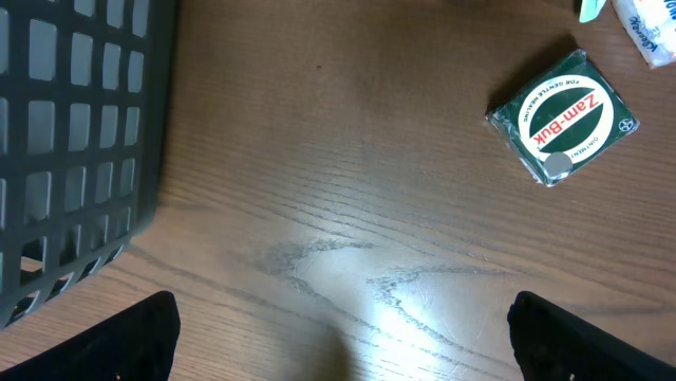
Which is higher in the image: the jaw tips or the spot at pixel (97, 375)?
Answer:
In the image, the jaw tips appear higher than the spot at pixel (97, 375).
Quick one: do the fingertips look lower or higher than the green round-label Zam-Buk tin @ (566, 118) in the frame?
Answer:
The fingertips are lower in the frame.
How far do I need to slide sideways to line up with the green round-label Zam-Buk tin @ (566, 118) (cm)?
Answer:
The lateral move that lines the hand up with the green round-label Zam-Buk tin @ (566, 118) is 14.3 centimetres to the right.
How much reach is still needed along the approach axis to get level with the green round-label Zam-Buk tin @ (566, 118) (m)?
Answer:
The along-axis distance from the fingertips to the green round-label Zam-Buk tin @ (566, 118) works out to 0.143 metres.
